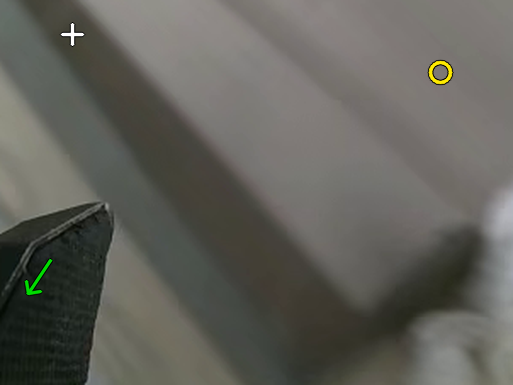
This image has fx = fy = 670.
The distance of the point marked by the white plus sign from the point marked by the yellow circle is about 11.2 centimeters.
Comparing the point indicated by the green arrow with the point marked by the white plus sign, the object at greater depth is the point marked by the white plus sign.
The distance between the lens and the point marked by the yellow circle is 17.8 centimeters.
